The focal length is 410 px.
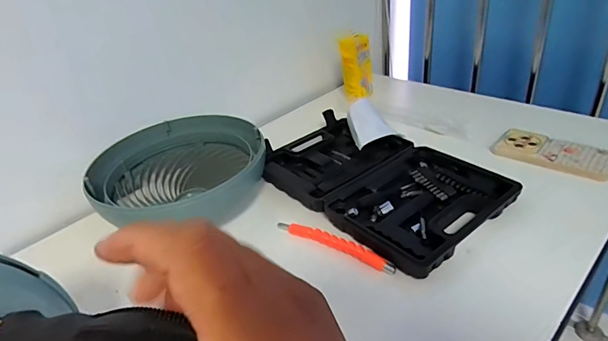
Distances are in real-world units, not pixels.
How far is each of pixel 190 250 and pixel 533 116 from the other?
86.9 cm

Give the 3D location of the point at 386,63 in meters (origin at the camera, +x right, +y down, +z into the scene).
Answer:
(0.227, -0.295, 1.131)

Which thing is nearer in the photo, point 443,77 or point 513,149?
point 513,149

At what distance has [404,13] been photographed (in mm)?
1122

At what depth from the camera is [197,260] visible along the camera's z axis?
12.4 centimetres

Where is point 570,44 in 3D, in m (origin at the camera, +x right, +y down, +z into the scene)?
(0.573, -0.271, 0.885)

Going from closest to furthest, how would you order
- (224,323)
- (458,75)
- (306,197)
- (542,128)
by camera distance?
(224,323)
(306,197)
(542,128)
(458,75)

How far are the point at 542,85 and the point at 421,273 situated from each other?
31.14 inches

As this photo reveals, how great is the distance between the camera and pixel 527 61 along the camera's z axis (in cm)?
90.4

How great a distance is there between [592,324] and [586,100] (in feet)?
2.03

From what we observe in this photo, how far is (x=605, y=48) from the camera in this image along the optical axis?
790 millimetres

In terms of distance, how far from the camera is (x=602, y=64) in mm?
800

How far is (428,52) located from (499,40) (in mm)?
162

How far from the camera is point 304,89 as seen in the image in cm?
104.7

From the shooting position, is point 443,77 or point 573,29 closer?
point 573,29

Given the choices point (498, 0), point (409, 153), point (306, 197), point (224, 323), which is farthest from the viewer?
point (498, 0)

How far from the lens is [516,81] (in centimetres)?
94.4

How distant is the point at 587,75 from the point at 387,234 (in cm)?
66.0

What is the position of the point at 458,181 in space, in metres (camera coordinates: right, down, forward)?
(0.210, 0.015, 0.558)

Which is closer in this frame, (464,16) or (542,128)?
(542,128)

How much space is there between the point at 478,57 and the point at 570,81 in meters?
0.20

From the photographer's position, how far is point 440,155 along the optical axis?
0.64 metres

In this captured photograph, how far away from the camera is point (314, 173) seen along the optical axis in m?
0.65
